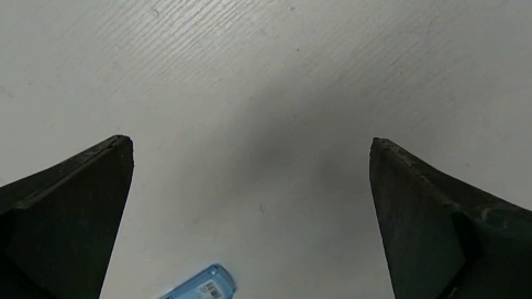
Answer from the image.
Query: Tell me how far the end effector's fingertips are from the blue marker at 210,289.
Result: 197 mm from the fingertips.
